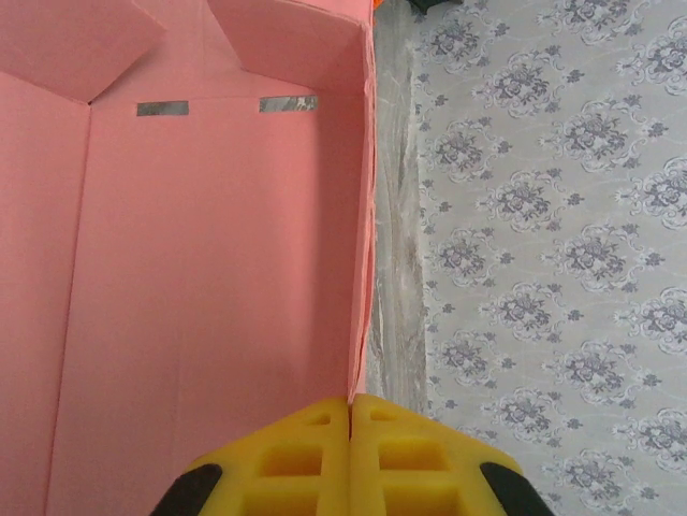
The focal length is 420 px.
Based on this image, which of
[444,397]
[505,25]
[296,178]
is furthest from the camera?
[444,397]

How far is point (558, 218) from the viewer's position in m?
0.418

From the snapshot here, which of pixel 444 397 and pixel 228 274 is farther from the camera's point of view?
pixel 444 397

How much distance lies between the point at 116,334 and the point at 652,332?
44.7cm

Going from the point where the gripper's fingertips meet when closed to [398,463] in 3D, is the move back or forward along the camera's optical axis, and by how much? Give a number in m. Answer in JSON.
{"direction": "back", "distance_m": 0.020}

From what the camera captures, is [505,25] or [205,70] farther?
[505,25]

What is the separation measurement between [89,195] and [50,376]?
2.38 inches

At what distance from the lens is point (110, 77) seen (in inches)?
5.24

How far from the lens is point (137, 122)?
0.139m

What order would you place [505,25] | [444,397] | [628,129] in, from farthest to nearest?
[444,397]
[505,25]
[628,129]

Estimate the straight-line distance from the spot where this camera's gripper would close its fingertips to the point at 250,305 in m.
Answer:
0.056

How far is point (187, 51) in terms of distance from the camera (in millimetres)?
136

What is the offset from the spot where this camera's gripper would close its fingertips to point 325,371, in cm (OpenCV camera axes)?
(-0.7, -0.1, 3.6)

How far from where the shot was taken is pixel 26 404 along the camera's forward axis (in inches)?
5.02

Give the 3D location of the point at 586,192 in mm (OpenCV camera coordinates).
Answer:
(234, -63, 404)

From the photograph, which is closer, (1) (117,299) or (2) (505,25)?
(1) (117,299)

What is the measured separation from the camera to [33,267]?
12.9 centimetres

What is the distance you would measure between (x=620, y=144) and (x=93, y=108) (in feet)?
1.386

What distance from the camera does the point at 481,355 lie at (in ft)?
1.549

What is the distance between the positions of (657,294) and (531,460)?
0.221m

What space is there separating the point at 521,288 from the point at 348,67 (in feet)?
1.262

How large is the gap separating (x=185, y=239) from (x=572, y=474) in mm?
483

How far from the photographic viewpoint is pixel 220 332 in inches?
5.36

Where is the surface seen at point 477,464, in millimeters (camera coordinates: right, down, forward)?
(20, 31, 62)

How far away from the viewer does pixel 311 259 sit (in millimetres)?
133

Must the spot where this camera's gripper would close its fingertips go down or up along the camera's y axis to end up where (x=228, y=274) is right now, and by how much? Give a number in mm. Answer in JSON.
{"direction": "up", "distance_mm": 30}

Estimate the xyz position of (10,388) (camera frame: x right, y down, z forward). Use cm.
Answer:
(-10.0, 3.9, 12.4)
